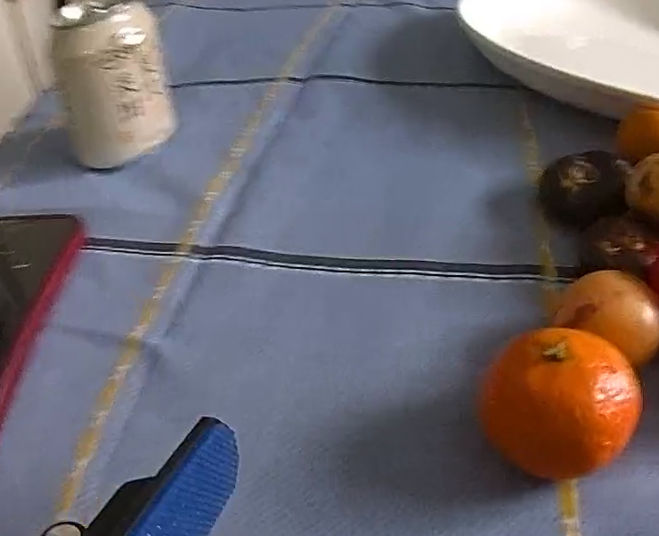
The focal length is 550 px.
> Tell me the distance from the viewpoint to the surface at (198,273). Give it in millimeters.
Its depth is about 233 mm.
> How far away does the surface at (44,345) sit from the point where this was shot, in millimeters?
Depth: 213 mm.
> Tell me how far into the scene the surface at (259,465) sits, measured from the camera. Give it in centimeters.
16.4 cm from the camera.
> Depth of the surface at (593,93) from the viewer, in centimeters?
It's 25.5 cm away.
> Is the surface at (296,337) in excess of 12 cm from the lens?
Yes.
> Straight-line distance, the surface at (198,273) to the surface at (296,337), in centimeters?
That's roughly 5.9 cm.
